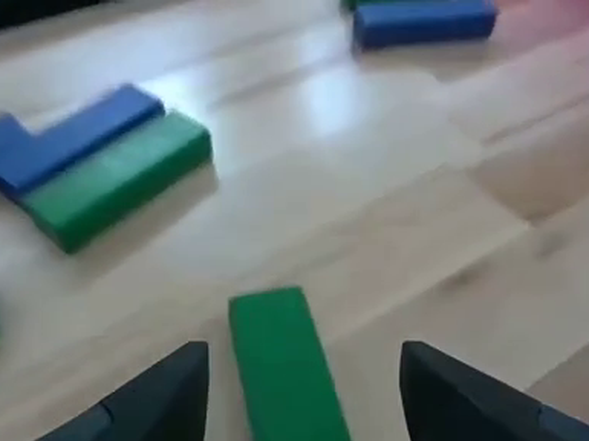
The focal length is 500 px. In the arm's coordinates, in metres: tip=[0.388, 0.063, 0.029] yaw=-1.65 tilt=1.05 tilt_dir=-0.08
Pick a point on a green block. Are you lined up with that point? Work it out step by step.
Green block: at (296, 421)
Going straight down, the gripper lands at: (303, 421)
Error right in the image ≈ -0.002 m
Error up in the image ≈ 0.000 m
Image right, in the arm's axes = (cos(yaw), sin(yaw)) = (cos(-1.65), sin(-1.65)) = (-0.079, -0.997)
Image up, in the arm's axes = (-sin(yaw), cos(yaw)) = (0.997, -0.079)
Move = error right · image right + error up · image up = -0.002 · (-0.079, -0.997) + 0.000 · (0.997, -0.079) = (0.000, 0.002) m
New position = tip + move = (0.388, 0.063) + (0.000, 0.002) = (0.388, 0.065) m
Length of the move = √(0.000² + 0.002²) = 0.002 m
Lined up (within 0.02 m)? 0.002 < 0.02, so yes
